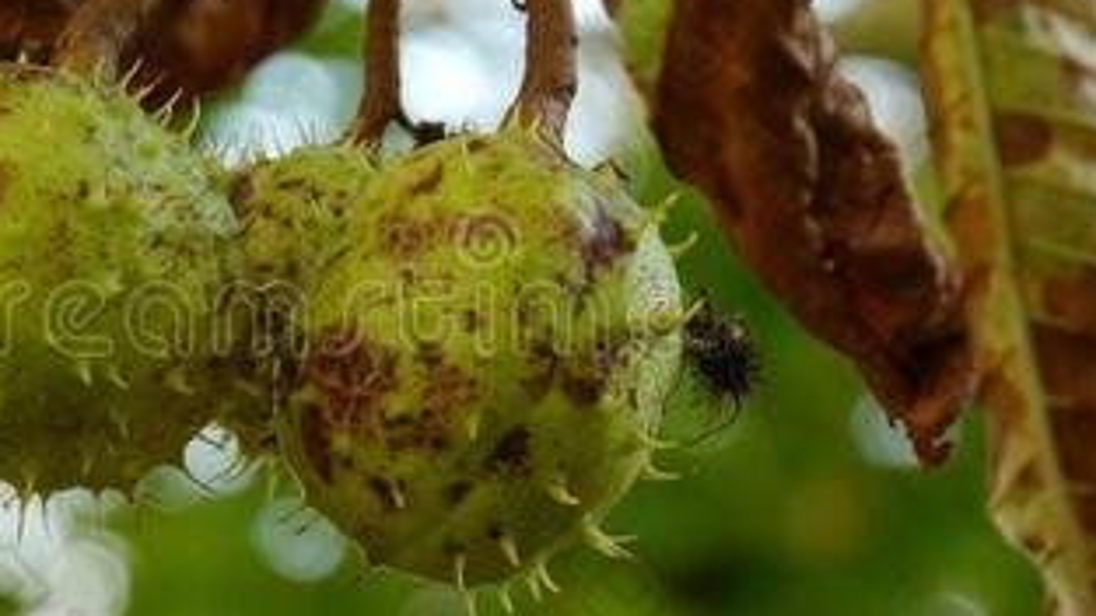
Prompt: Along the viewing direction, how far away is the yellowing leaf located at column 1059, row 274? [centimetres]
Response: 44.1 cm

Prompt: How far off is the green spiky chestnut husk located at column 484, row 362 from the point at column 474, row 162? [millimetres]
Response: 25 mm

